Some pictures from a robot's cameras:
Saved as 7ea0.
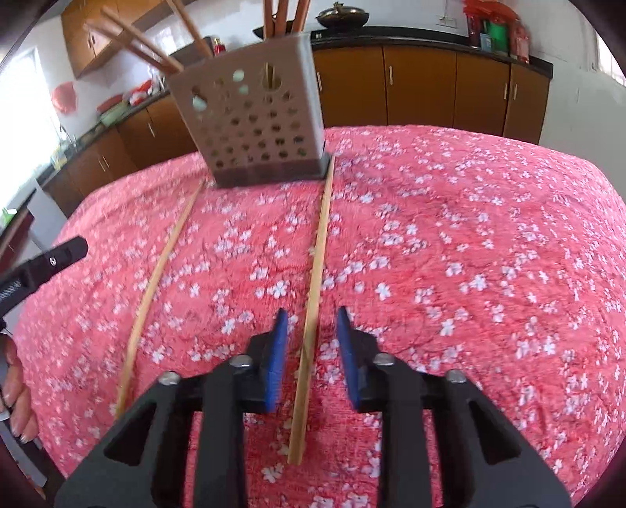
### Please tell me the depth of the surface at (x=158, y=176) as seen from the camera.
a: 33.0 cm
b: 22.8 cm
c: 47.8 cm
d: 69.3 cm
a

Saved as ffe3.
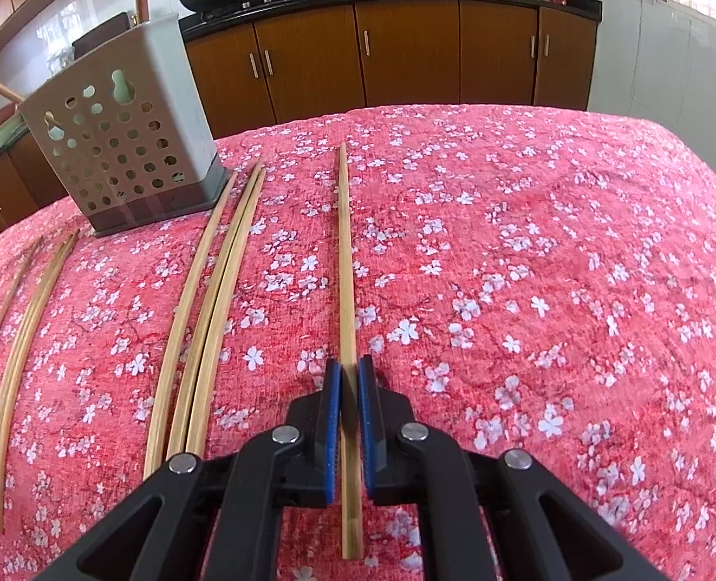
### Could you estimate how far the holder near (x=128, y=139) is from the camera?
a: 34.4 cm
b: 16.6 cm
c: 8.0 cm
b

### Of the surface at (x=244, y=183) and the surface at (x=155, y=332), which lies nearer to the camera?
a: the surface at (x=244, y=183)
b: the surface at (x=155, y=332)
b

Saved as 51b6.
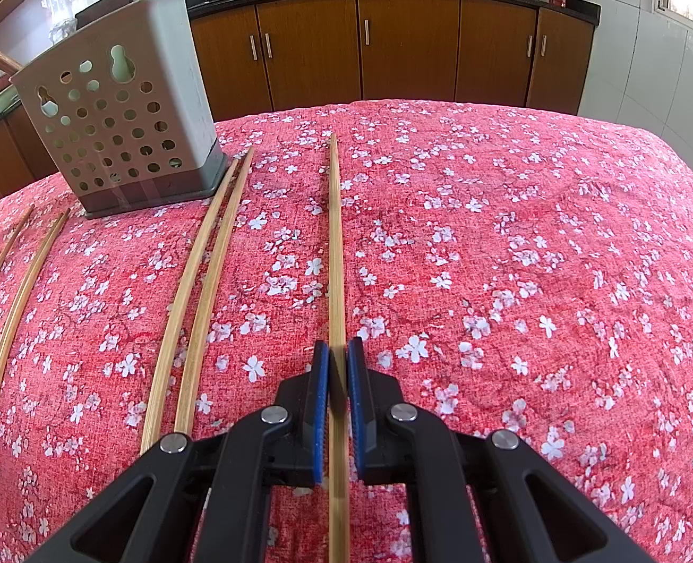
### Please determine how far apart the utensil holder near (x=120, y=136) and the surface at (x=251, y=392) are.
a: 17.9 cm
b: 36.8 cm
a

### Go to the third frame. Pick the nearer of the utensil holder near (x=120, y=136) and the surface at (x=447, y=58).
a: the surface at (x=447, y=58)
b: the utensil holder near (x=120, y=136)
b

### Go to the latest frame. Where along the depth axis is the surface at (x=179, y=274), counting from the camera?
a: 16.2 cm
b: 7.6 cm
a

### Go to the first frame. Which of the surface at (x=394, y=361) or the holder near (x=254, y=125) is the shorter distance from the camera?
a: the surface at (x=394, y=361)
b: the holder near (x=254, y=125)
a

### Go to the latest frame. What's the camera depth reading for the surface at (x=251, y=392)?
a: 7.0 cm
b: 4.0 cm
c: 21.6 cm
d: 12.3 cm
d

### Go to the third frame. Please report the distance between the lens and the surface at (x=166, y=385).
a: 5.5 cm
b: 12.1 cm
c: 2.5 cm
b

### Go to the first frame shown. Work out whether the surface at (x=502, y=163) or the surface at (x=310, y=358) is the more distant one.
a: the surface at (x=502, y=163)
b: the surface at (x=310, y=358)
a

